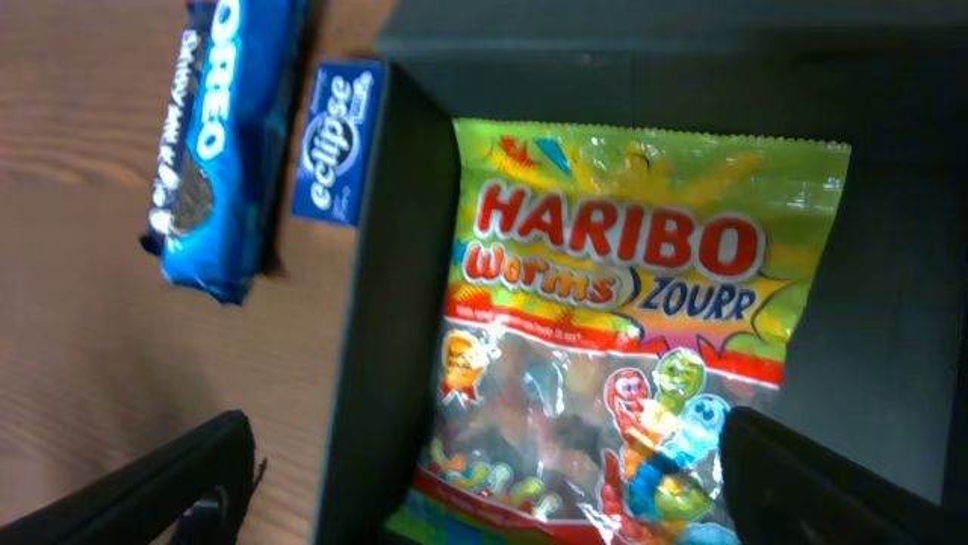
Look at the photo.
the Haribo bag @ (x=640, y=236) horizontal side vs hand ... right
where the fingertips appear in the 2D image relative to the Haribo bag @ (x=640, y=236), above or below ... below
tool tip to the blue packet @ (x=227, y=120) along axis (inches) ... 7
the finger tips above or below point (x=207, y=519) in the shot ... above
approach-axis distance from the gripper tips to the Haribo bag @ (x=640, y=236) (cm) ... 10
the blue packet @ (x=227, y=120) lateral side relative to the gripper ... left
